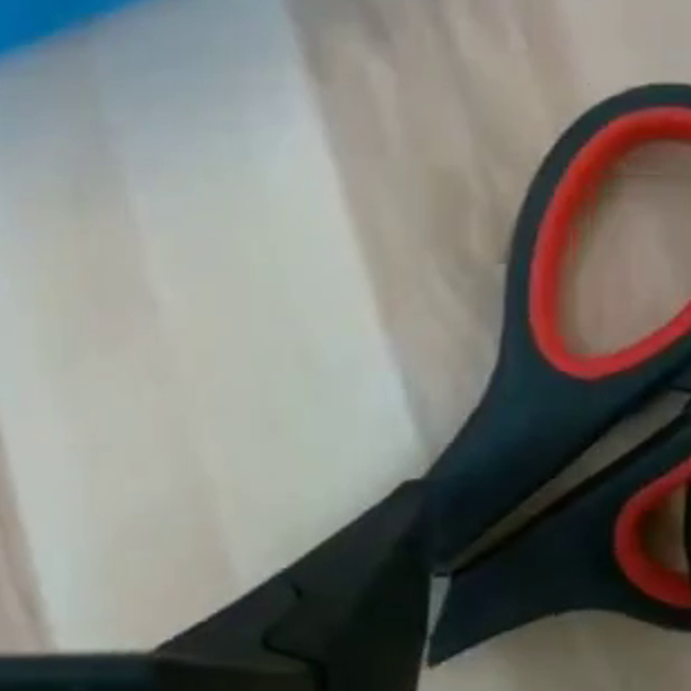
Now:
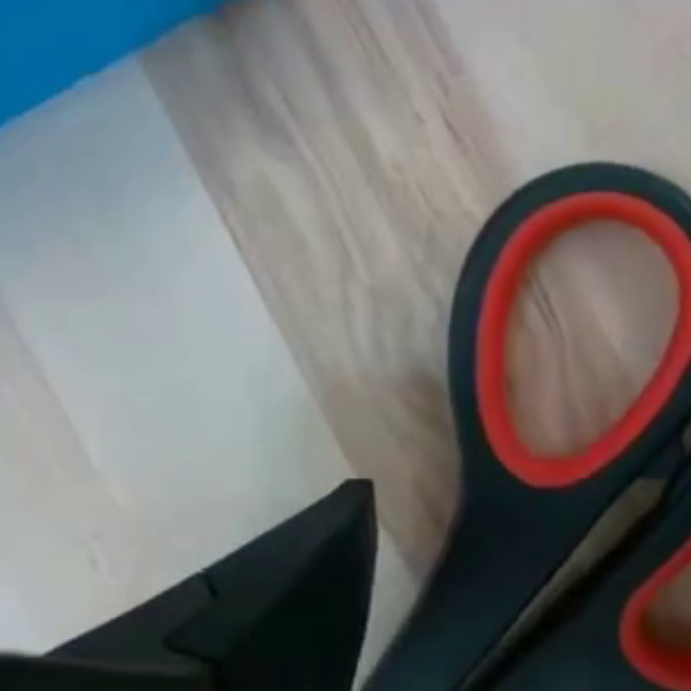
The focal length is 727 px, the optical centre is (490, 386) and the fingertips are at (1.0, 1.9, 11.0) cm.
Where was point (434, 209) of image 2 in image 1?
[507, 115]
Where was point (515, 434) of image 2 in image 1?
[555, 326]
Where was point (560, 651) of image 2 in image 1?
[558, 538]
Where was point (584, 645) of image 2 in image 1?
[583, 536]
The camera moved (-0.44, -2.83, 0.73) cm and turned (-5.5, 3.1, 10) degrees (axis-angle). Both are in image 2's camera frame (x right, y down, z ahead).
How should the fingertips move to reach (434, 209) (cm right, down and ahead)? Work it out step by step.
Match in image 1: (507, 115)
Lens distortion: small
With the camera's turn undone = (507, 115) rotated by (5.5, -3.1, -10) degrees = (412, 37)
Parallax in y = 37 - 209 = -172 px
Pixels from centre = 37 - 386 = -349 px
Depth = (focal length · move down - pixels from centre · move ahead) / parallax = (727 · (-2.83) - (-349) · 0.73) / (-172) = (-2057.41 - (-254.77)) / (-172) = -1802.64 / (-172) = 10.5 cm
Right of the camera = (x - centre x) · depth / focal length = (434 - 490) · 10.5 / 727 = -0.8 cm
Down from the camera = (y - centre y) · depth / focal length = (209 - 386) · 10.5 / 727 = -2.6 cm
From the fingertips = (right, down, depth) - fingertips = (-0.8, -2.6, 10.5) - (1.0, 1.9, 11.0) = (-1.8, -4.5, -0.5) cm
Between the fingers? no
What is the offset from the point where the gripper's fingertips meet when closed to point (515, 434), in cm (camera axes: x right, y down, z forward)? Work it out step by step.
Match in image 1: (555, 326)
Lens distortion: small
With the camera's turn undone = (555, 326) rotated by (5.5, -3.1, -10) degrees = (499, 248)
Parallax in y = 248 - 434 = -186 px
Pixels from centre = 248 - 386 = -138 px
Depth = (focal length · move down - pixels from centre · move ahead) / parallax = (727 · (-2.83) - (-138) · 0.73) / (-186) = (-2057.41 - (-100.74)) / (-186) = -1956.67 / (-186) = 10.5 cm
Right of the camera = (x - centre x) · depth / focal length = (515 - 490) · 10.5 / 727 = 0.4 cm
Down from the camera = (y - centre y) · depth / focal length = (434 - 386) · 10.5 / 727 = 0.7 cm
From the fingertips = (right, down, depth) - fingertips = (0.4, 0.7, 10.5) - (1.0, 1.9, 11.0) = (-0.6, -1.2, -0.5) cm
Between the fingers? maybe
